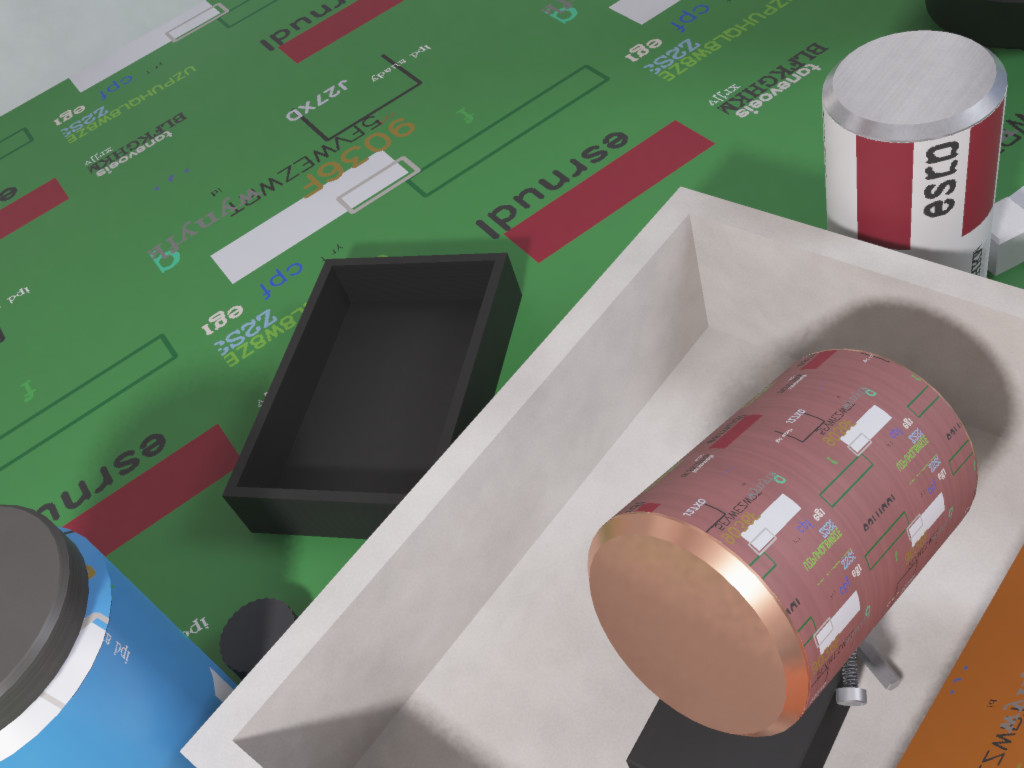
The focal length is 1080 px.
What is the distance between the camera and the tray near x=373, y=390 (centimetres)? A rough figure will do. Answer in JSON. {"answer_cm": 54}
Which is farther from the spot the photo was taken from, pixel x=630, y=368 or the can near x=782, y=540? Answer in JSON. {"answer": "pixel x=630, y=368"}
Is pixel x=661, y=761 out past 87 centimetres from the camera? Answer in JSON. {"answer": false}
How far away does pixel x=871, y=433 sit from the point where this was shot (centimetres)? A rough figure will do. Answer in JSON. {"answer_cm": 31}
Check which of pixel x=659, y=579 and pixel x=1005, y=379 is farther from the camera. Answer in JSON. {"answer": "pixel x=1005, y=379"}
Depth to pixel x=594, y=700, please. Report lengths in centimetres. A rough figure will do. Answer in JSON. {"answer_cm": 41}
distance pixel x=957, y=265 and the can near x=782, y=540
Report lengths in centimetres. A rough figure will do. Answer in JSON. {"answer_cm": 21}
